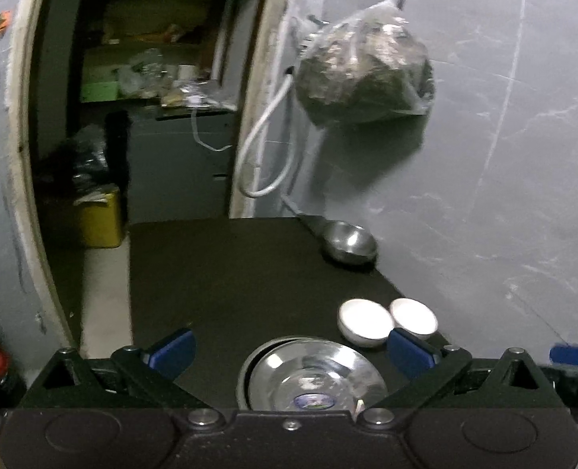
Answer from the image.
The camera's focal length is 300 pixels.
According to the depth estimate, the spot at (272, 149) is 91.1 centimeters from the camera.
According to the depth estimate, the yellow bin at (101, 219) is 153.3 centimeters from the camera.
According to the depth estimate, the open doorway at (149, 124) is 104.2 centimeters from the camera.
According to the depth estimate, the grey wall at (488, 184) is 38.9 centimeters from the camera.
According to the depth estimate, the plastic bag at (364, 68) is 43.5 centimeters from the camera.
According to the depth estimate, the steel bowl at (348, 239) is 64.0 centimeters from the camera.
